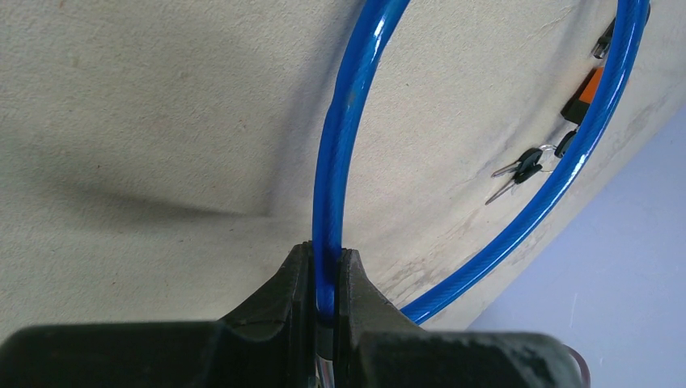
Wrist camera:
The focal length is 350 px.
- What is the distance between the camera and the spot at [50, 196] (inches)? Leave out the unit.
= 3.8
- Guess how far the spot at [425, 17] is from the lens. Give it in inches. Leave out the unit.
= 5.3
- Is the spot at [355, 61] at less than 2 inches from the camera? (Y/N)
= N.
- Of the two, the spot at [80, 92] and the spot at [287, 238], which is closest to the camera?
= spot at [80, 92]
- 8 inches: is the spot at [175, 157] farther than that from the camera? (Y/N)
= N.
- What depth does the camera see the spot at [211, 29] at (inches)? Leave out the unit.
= 3.7
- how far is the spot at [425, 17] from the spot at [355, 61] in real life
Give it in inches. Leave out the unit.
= 1.7
